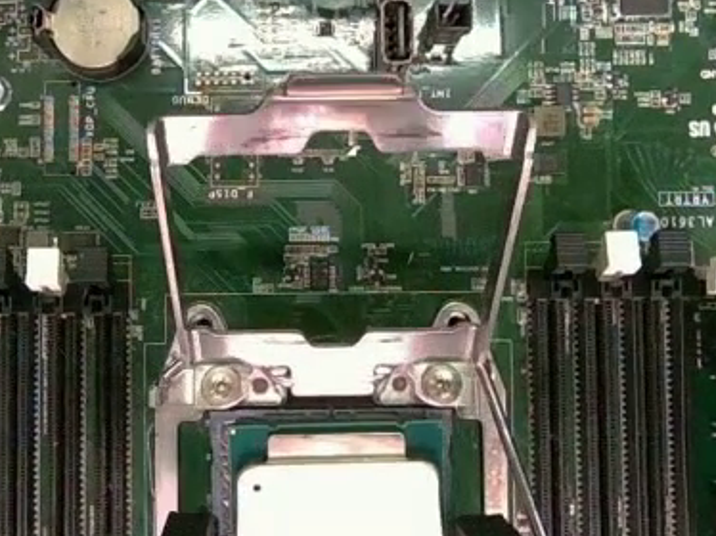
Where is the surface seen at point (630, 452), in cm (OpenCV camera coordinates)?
(5.8, 3.9, 16.7)

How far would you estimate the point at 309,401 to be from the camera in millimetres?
161

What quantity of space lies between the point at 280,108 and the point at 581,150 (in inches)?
2.65

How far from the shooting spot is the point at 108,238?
0.16 m

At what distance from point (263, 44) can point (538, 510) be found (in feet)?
0.39

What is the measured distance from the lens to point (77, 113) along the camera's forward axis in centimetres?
16.4

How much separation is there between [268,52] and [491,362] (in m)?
0.08

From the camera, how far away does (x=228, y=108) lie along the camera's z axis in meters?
0.17

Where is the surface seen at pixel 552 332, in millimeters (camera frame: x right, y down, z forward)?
(42, 14, 168)

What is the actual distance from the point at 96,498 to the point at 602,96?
0.14 m

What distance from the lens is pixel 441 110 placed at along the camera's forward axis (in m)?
0.17

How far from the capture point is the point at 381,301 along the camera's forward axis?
6.60 inches

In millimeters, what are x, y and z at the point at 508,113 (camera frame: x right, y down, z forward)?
(33, -34, 169)

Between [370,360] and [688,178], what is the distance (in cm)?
8.2

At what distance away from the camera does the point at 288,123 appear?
0.17 m

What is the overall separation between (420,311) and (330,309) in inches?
0.77

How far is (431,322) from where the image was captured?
6.62 inches

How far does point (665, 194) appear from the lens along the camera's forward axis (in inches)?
6.84
